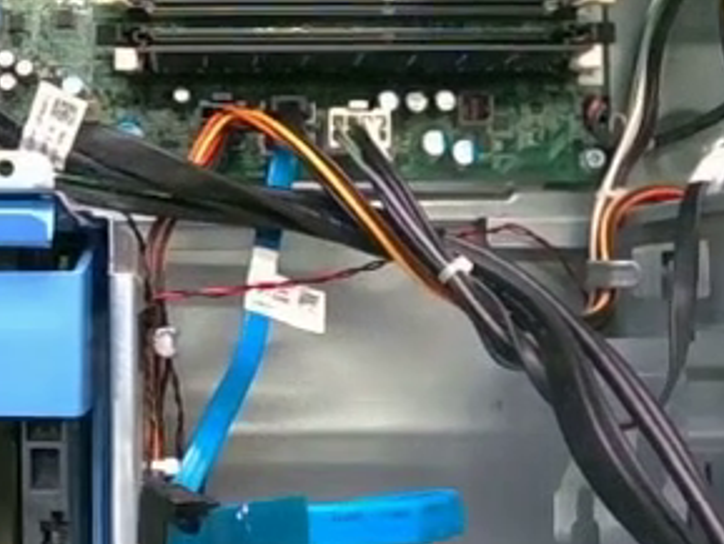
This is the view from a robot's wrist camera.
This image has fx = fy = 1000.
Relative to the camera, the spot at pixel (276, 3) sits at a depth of 12 inches.
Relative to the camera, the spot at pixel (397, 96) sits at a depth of 13 inches.
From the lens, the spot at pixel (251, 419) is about 13 inches away.
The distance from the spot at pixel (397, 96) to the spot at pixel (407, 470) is 5 inches.
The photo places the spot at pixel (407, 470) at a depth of 13 inches.
